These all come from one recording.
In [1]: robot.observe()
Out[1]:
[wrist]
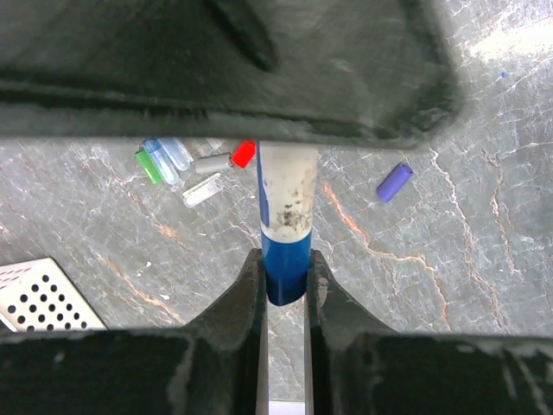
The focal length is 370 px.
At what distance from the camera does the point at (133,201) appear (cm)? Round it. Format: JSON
{"answer_cm": 36}
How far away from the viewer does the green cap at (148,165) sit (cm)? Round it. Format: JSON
{"answer_cm": 33}
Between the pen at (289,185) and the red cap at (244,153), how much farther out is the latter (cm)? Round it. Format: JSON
{"answer_cm": 20}
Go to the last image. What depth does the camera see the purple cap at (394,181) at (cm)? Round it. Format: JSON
{"answer_cm": 27}
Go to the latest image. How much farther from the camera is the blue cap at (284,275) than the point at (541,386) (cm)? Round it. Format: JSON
{"answer_cm": 8}
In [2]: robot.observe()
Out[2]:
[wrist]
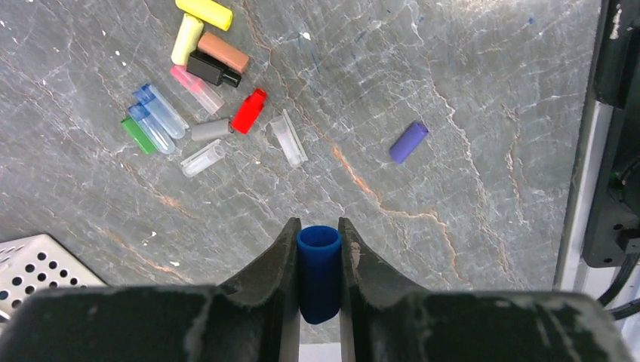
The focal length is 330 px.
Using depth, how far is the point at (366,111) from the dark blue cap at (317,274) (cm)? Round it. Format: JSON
{"answer_cm": 14}
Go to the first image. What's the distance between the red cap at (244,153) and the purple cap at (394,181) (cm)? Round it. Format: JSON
{"answer_cm": 12}
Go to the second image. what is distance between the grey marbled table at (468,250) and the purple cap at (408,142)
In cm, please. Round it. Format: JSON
{"answer_cm": 13}
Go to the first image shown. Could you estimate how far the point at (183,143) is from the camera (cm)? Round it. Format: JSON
{"answer_cm": 31}
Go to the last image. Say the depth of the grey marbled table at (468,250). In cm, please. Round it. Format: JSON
{"answer_cm": 30}
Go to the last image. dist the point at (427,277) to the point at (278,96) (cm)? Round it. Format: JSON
{"answer_cm": 23}
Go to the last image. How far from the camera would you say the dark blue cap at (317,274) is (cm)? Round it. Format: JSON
{"answer_cm": 11}
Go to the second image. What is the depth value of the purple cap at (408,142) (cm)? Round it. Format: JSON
{"answer_cm": 23}
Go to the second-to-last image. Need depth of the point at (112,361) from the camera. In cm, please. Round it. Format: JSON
{"answer_cm": 3}
